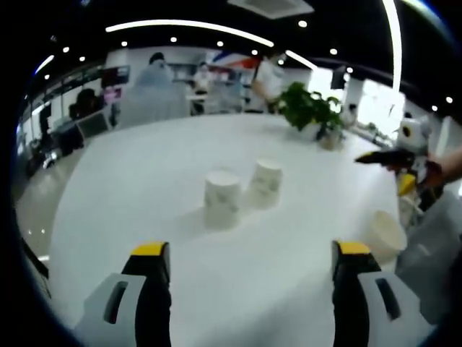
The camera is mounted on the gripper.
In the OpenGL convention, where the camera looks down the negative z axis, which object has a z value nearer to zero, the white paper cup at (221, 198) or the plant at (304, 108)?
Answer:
the white paper cup
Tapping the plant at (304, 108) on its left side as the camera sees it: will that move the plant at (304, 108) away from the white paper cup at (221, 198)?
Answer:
yes
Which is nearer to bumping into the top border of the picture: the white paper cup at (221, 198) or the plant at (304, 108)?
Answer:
the plant
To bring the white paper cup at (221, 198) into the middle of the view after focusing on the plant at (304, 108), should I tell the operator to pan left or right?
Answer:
left
